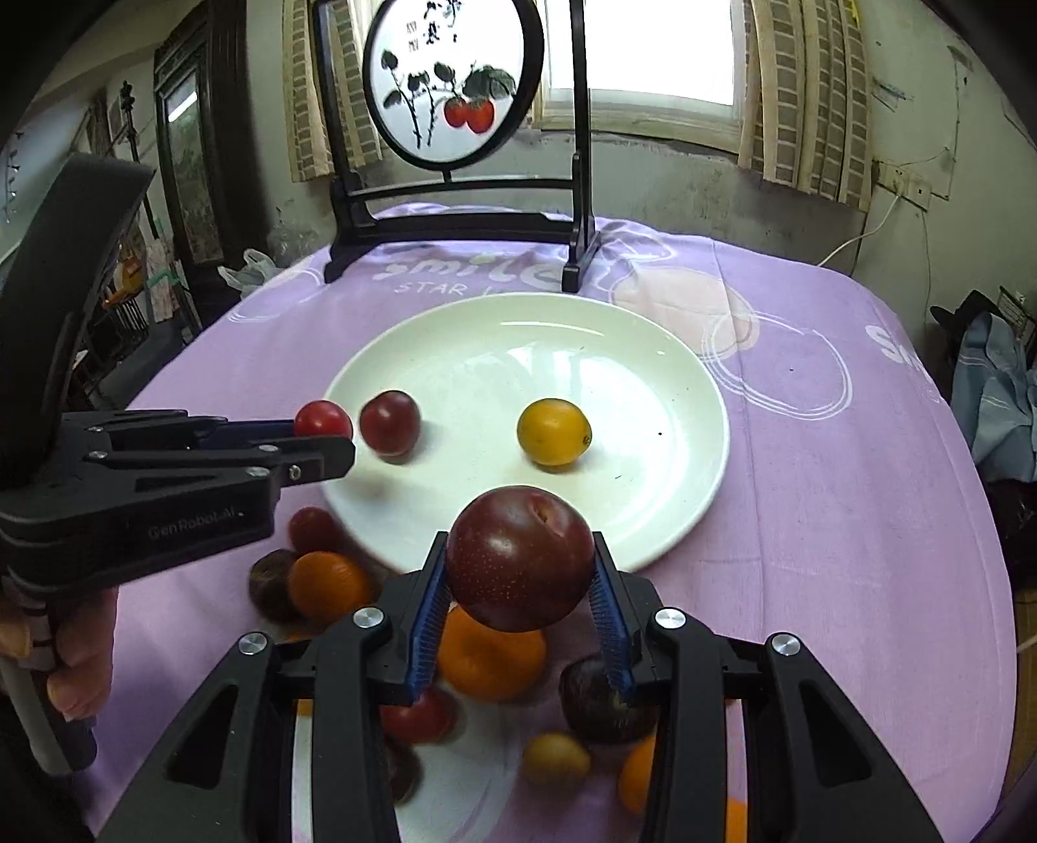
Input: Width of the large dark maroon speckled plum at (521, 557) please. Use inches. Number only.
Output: 1.5
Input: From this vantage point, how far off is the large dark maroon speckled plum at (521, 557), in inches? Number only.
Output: 3.6
